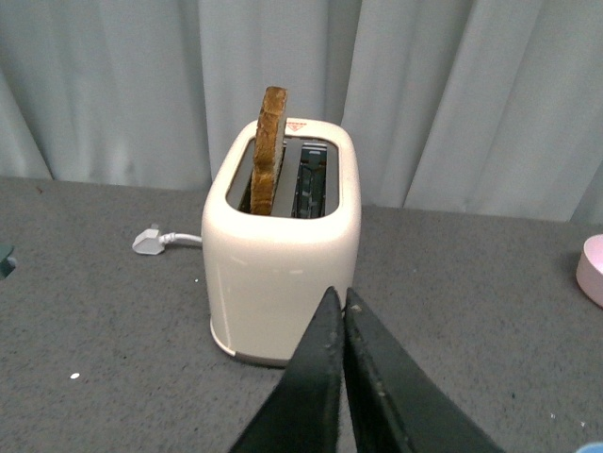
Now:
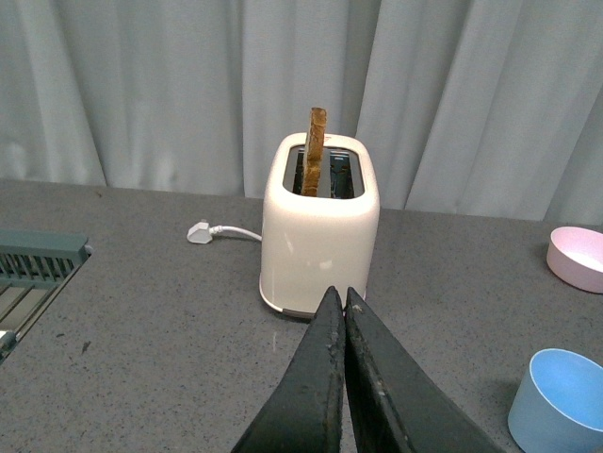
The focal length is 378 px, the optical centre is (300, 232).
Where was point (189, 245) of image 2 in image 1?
[136, 257]
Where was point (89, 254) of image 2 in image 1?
[12, 268]
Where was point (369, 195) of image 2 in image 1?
[345, 211]
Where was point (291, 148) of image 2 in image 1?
[249, 142]
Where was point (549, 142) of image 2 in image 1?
[585, 129]
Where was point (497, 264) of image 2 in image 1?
[514, 281]
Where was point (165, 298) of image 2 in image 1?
[93, 332]
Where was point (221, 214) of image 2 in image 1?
[182, 215]
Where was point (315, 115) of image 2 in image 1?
[268, 98]
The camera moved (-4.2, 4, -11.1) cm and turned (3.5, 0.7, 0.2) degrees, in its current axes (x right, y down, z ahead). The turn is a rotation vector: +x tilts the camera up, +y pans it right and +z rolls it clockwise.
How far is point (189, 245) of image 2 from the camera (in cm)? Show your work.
Match in image 1: (136, 257)
Lens distortion: small
Corrected for the turn = (136, 257) rotated by (-3.5, -0.7, -0.2) degrees = (130, 281)
Parallax in x = 130 - 189 = -59 px
Pixels from centre = 130 - 300 = -170 px
Depth = (focal length × move right - pixels from centre × move ahead) / parallax = (378 × (-4.2) - (-170) × (-11.1)) / (-59) = (-1587.6 - 1887) / (-59) = -3474.6 / (-59) = 58.9 cm
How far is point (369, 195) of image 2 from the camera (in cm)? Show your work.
Match in image 1: (345, 211)
Lens distortion: small
Corrected for the turn = (345, 211) rotated by (-3.5, -0.7, -0.2) degrees = (340, 234)
Parallax in y = 234 - 195 = 39 px
Pixels from centre = 234 - 232 = 2 px
Depth = (focal length × move down - pixels from centre × move ahead) / parallax = (378 × 4 - 2 × (-11.1)) / 39 = (1512 - (-22.2)) / 39 = 1534.2 / 39 = 39.3 cm
